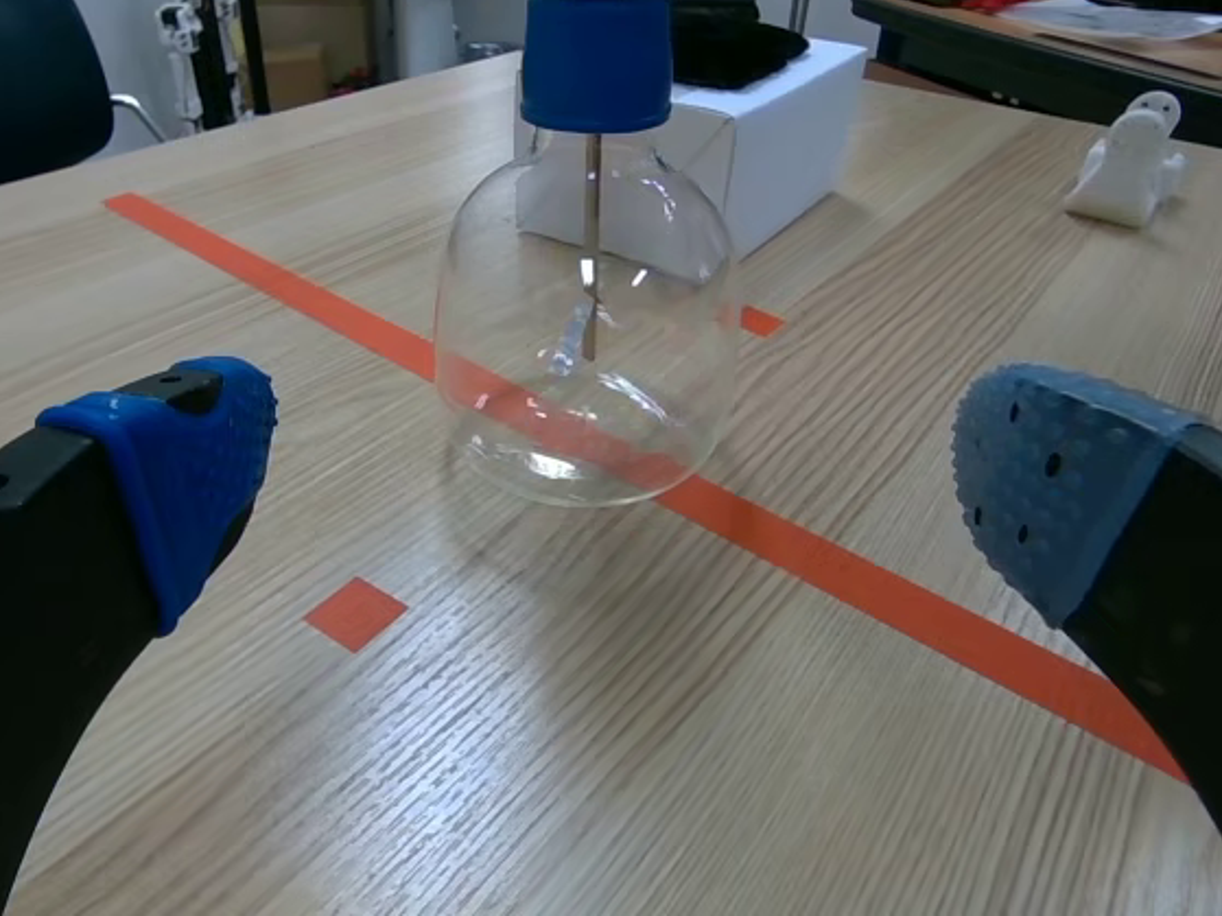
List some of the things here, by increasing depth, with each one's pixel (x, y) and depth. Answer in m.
white box: [768, 151]; 0.380 m
white ghost figurine: [1131, 171]; 0.444 m
cardboard box: [296, 77]; 2.319 m

